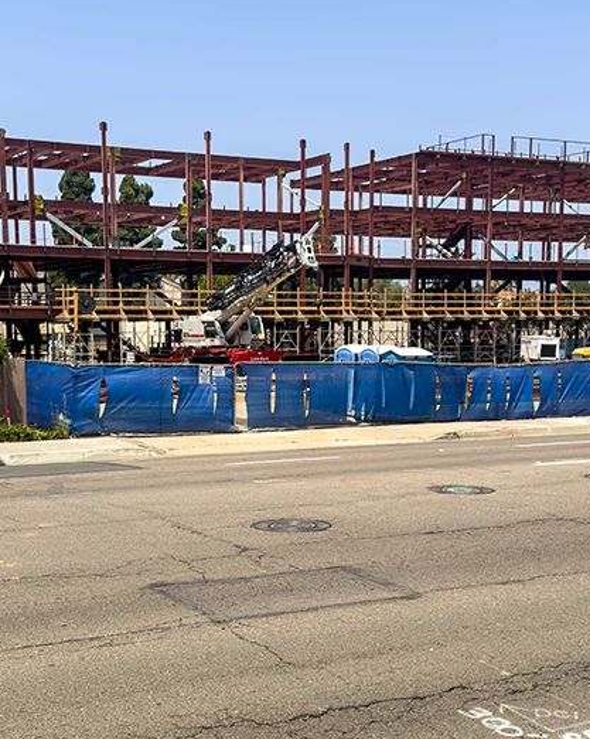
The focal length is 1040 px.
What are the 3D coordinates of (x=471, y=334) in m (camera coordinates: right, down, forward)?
(10.64, -2.06, 63.29)

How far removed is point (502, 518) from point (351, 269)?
1815 inches

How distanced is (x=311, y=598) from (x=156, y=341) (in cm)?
5262

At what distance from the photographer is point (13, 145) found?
5058 cm

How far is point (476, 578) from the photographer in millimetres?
10187

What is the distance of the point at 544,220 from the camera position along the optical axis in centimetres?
6419

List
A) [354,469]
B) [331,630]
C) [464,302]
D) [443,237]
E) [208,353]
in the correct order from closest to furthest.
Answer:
[331,630]
[354,469]
[208,353]
[464,302]
[443,237]

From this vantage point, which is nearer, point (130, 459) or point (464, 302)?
point (130, 459)

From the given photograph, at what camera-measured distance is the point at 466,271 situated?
197ft

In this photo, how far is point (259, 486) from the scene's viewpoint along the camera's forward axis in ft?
55.8

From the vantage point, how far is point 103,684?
6.96 metres

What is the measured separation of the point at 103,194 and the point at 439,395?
79.1 feet

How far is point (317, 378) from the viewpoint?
28534 mm

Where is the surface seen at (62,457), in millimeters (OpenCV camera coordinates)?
(-4885, 1862, 21670)

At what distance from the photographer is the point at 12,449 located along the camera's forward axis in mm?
22092

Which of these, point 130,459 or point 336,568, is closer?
point 336,568

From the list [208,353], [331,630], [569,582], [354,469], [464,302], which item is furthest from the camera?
[464,302]

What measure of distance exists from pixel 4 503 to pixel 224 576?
19.9 feet

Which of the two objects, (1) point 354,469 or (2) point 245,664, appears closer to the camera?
(2) point 245,664

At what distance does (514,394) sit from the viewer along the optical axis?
31793 millimetres

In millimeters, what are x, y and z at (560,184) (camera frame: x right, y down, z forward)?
(14722, -10191, 58826)

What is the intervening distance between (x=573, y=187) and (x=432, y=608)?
58775mm

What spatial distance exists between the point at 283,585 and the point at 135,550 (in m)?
2.32
